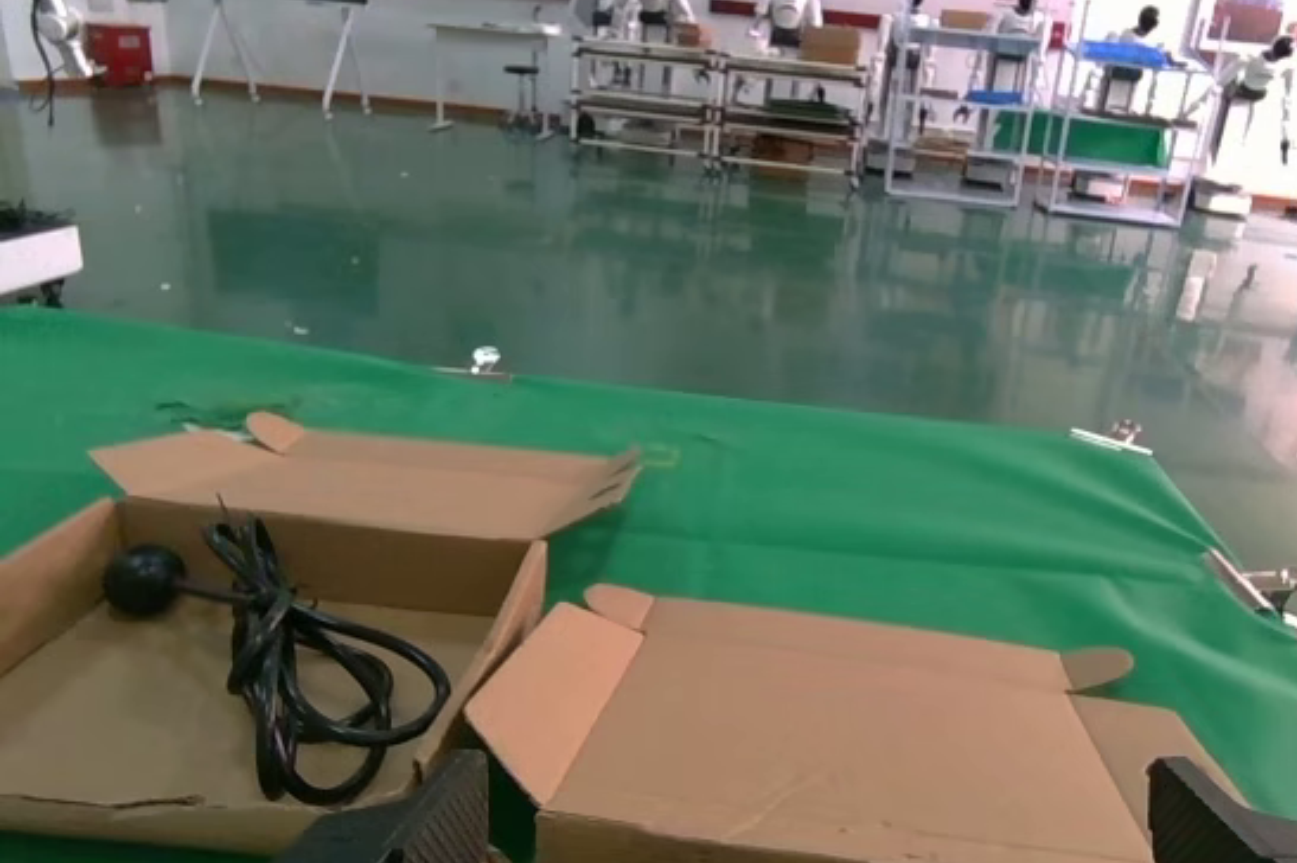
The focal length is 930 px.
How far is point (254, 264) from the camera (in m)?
3.774
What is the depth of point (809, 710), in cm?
43.8
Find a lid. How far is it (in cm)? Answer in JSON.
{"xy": [356, 480], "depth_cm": 62.6}
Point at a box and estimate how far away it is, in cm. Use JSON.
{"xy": [413, 539], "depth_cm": 51.3}
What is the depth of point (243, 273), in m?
3.652
